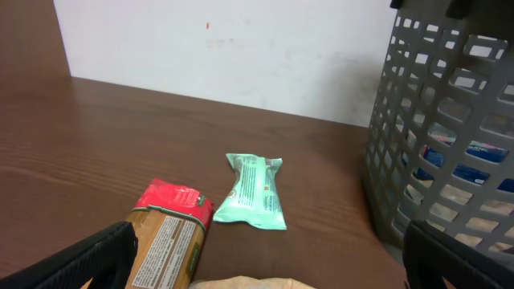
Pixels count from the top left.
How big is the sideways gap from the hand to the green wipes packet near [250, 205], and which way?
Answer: left by 1 cm
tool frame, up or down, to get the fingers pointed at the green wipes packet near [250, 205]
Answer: down
